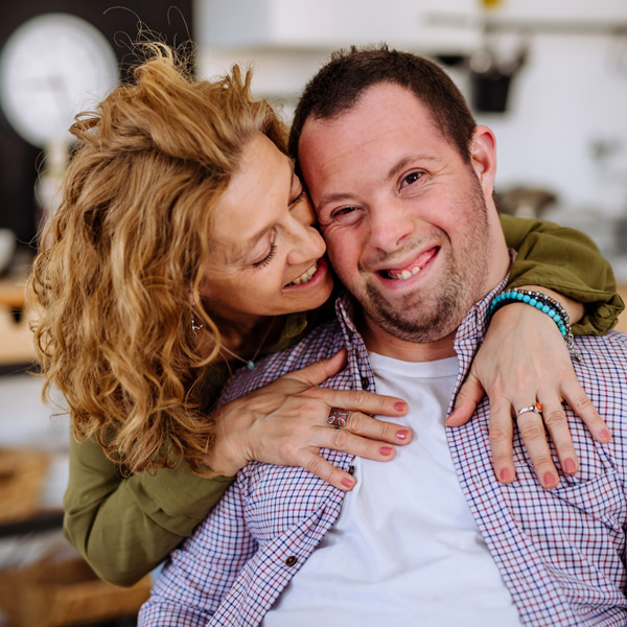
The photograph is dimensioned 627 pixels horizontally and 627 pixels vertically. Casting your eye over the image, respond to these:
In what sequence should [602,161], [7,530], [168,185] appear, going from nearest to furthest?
[168,185], [7,530], [602,161]

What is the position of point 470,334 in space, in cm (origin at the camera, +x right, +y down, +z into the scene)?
(27, 4, 124)

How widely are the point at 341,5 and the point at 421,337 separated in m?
2.29

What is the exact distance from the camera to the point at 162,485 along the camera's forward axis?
129cm

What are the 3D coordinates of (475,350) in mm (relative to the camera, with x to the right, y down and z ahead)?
(279, 64, 1247)

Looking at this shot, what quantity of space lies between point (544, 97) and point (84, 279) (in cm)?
321

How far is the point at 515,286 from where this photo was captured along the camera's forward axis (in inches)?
50.5

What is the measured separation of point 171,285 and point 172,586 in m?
0.59

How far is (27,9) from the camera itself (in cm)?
323

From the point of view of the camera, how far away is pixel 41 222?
3.12 m

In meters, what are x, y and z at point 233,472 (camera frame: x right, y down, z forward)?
(-0.14, 0.28, 1.29)

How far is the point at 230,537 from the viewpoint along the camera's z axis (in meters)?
1.33

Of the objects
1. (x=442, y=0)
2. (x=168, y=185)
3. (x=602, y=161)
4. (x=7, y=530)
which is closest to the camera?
(x=168, y=185)

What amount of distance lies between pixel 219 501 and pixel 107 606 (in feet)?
3.87

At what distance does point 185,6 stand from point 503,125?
5.59 feet

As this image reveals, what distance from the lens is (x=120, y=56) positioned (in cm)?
341

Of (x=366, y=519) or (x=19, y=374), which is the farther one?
(x=19, y=374)

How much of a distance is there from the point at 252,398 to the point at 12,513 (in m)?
1.64

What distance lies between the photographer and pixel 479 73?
11.9ft

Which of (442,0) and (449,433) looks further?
(442,0)

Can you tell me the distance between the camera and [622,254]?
3.41 metres

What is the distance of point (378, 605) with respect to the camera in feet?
3.71
